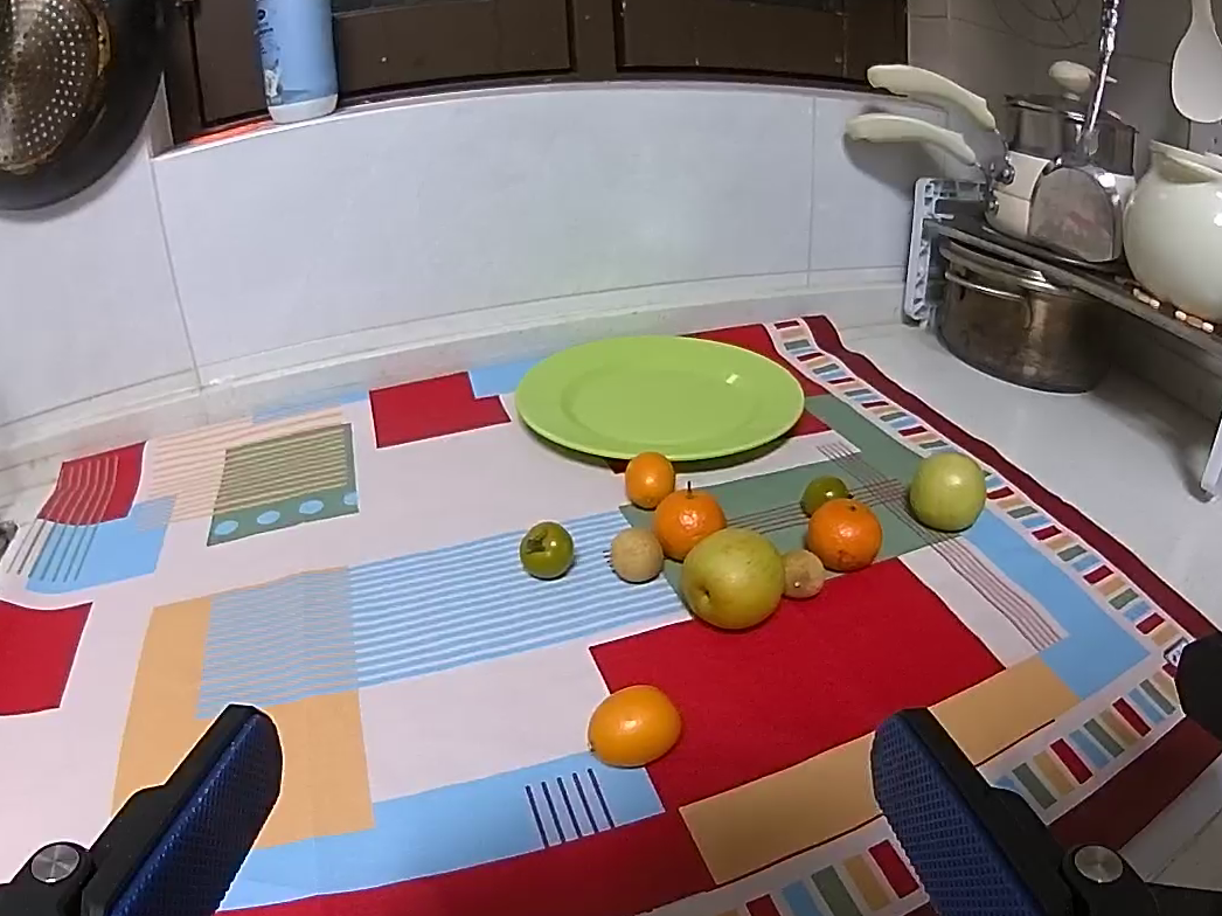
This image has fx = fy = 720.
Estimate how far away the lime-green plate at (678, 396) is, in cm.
54.5
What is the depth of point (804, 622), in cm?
34.7
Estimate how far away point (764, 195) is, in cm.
62.2
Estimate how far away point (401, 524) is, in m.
0.44
